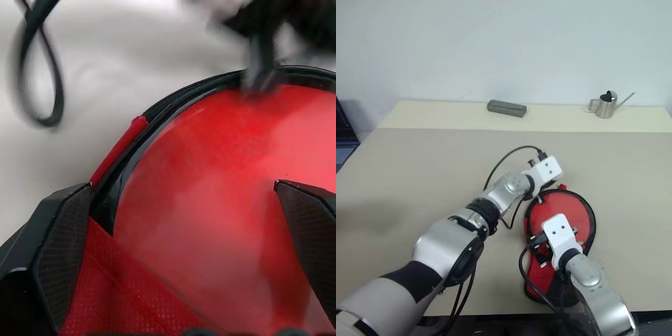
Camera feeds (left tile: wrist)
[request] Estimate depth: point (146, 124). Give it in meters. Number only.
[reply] 0.116
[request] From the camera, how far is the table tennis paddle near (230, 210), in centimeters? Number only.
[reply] 10.5
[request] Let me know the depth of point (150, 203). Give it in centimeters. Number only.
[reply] 10.2
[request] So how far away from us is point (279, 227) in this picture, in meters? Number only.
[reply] 0.103
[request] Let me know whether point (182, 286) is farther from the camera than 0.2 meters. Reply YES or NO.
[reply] NO
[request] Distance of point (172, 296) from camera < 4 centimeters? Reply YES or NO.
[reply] NO
